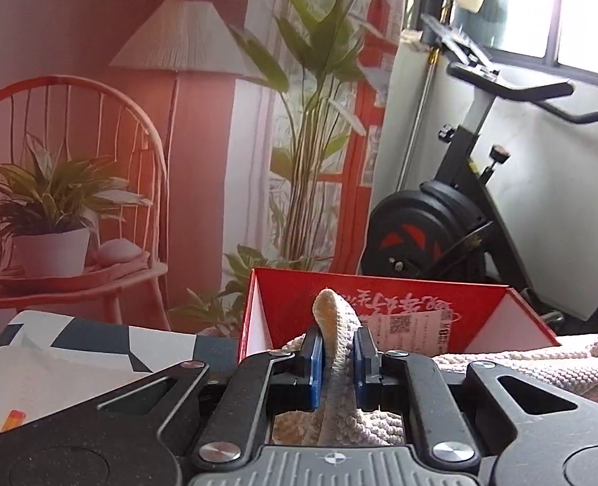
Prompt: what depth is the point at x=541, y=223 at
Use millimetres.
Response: about 1086 millimeters

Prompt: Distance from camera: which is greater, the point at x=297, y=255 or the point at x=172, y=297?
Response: the point at x=297, y=255

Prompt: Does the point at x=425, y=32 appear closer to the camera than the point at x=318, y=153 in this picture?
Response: no

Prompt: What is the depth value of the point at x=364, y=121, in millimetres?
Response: about 854 millimeters

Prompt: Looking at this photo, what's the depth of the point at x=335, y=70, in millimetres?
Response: about 754 millimeters

